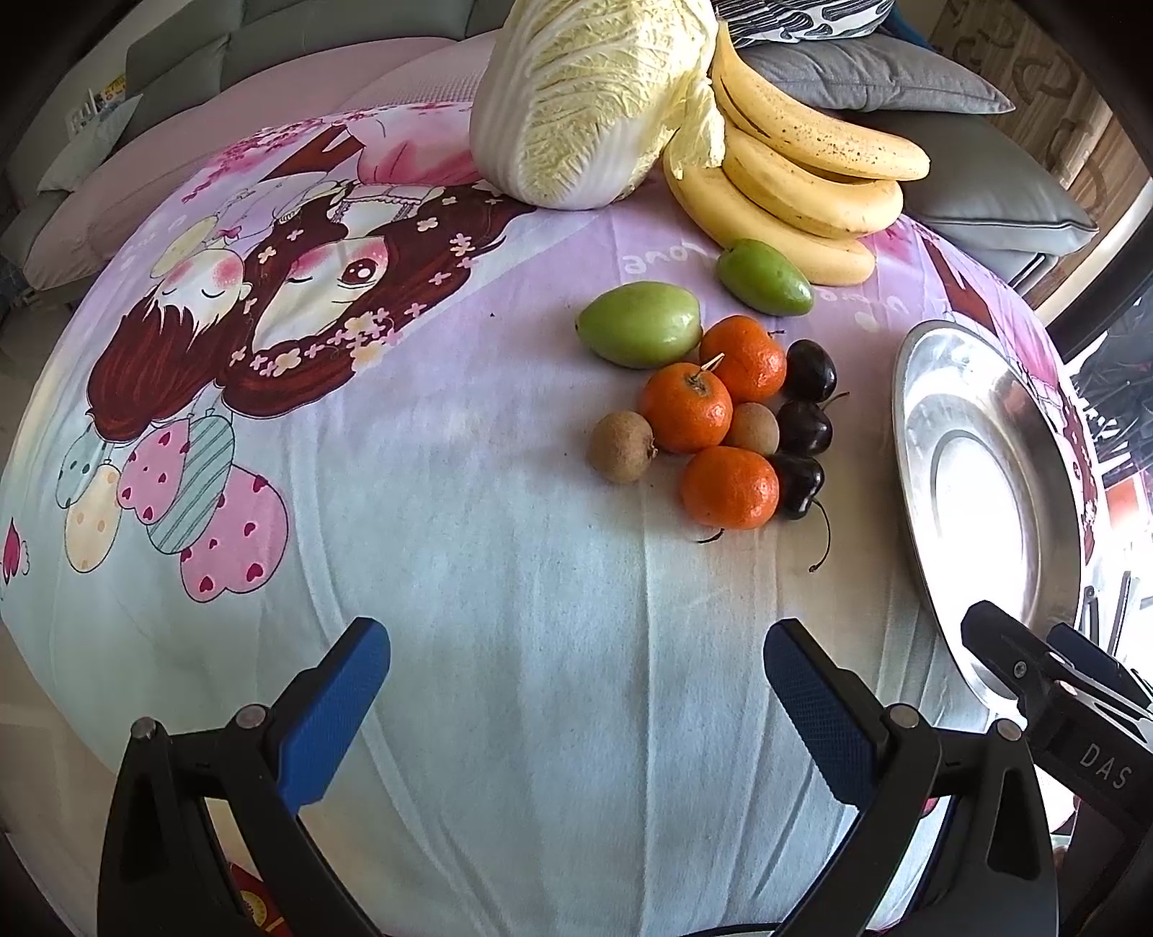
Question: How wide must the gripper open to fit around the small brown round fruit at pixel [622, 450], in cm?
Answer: Approx. 2.5 centimeters

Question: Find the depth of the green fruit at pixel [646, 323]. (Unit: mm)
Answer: Approx. 169 millimeters

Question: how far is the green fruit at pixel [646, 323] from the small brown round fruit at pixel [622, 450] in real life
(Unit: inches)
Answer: Approx. 2.2 inches

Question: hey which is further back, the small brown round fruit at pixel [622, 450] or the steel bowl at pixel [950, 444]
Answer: The steel bowl

